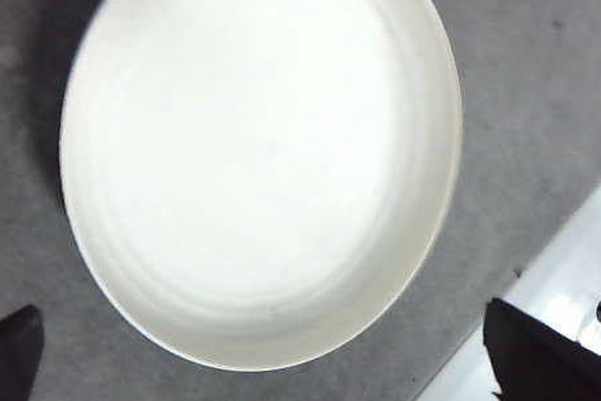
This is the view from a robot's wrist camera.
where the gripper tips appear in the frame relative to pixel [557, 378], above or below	above
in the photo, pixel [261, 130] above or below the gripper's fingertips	above
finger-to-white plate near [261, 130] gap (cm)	17.4
